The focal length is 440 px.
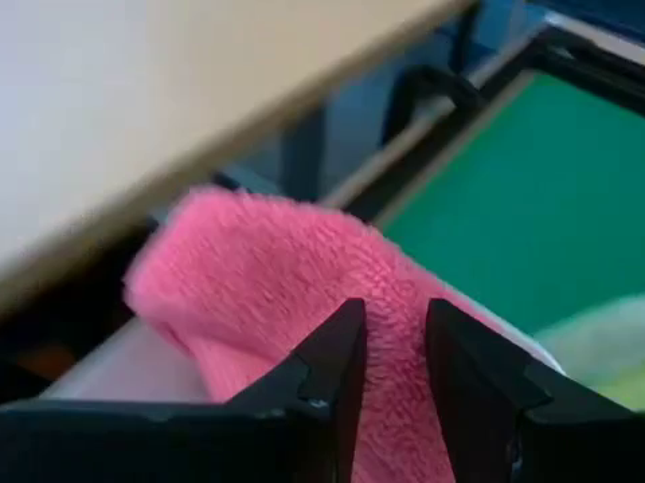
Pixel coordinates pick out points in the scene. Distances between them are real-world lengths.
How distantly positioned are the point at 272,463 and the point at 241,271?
8.3 centimetres

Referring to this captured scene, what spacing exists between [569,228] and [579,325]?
8.8cm

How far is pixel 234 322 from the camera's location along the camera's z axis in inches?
4.63

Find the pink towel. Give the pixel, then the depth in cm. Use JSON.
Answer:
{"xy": [274, 287], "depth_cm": 11.4}

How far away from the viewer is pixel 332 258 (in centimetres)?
11.0

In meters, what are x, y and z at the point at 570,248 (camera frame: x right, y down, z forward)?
(0.176, 0.005, 0.298)

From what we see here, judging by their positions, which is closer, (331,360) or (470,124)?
(331,360)

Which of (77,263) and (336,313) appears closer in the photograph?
(336,313)

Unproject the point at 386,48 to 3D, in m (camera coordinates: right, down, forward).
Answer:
(0.067, -0.200, 0.449)

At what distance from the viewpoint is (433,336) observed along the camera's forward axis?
0.300 ft

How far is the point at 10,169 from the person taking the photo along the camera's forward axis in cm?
29.0

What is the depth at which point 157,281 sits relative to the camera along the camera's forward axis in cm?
12.4

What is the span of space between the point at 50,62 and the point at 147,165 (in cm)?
16.2

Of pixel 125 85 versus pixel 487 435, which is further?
pixel 125 85

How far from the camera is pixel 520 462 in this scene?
0.180 ft

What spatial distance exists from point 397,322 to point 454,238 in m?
0.21

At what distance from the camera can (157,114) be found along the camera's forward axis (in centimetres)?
33.5

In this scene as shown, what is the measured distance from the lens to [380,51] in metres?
0.44
